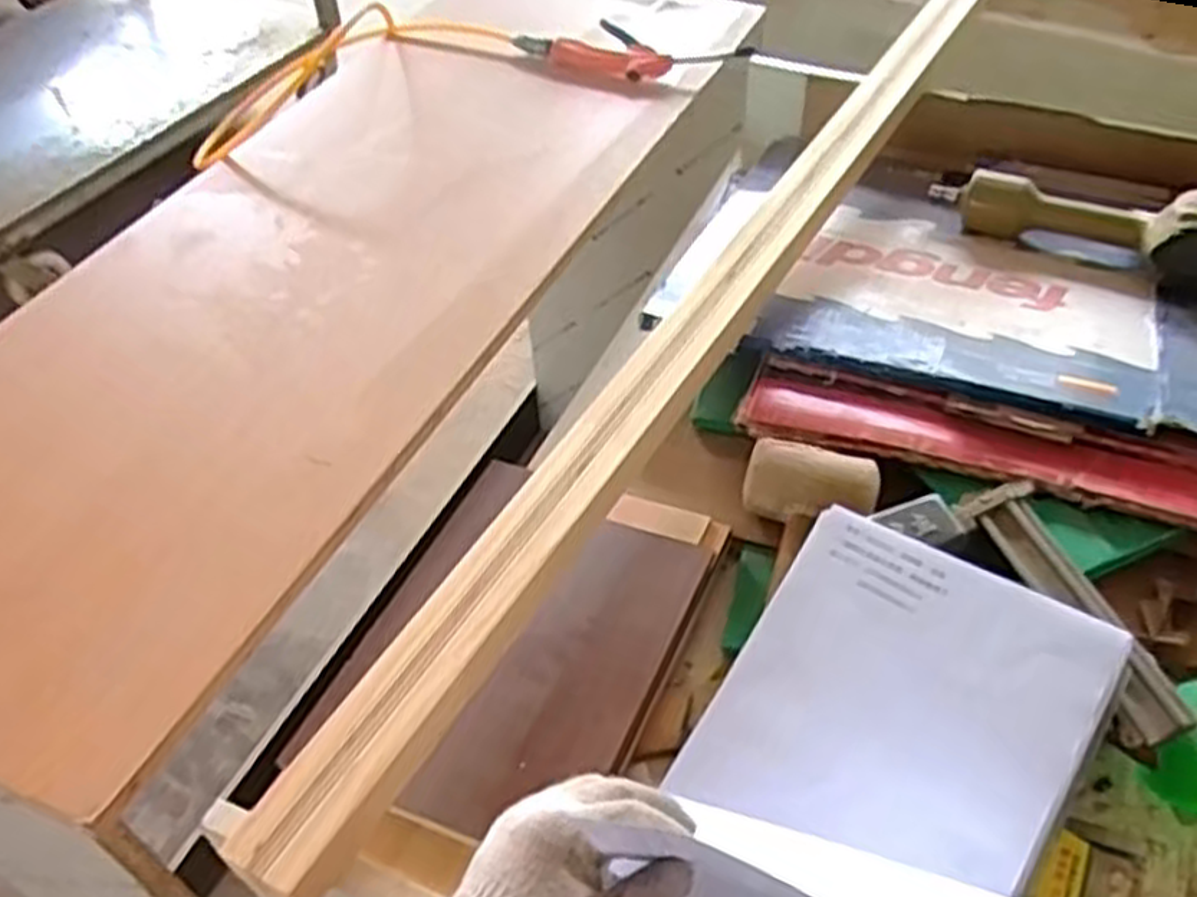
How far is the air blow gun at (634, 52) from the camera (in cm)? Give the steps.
Edge pixels: (511, 40), (755, 53)
Actual size: about 28.9 cm
Apparent size = sqrt((755 - 511)^2 + (53 - 40)^2) = 244 px
Focal length: about 1000 px
Depth = focal length * actual size / apparent size = 1000 * 28.9 / 244 = 118.4 cm
